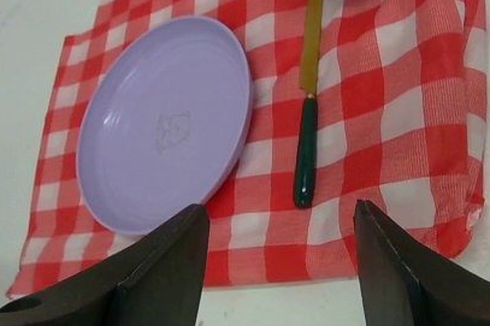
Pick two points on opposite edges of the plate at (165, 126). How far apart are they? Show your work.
True size ≈ 19.6 cm
Edges: (103, 224), (228, 29)
Size in the image = sqrt((228 - 103)^2 + (224 - 29)^2) = 232 px
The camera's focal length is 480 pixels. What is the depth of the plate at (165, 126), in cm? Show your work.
Depth = focal length * true size / size in the image = 480 * 19.6 / 232 = 40.6 cm
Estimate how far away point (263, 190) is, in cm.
34.8
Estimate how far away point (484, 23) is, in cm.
30.5
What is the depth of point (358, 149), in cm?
30.6
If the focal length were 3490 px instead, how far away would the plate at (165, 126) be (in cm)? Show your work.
Depth = focal length * true size / size in the image = 3490 * 19.6 / 232 = 294.8 cm
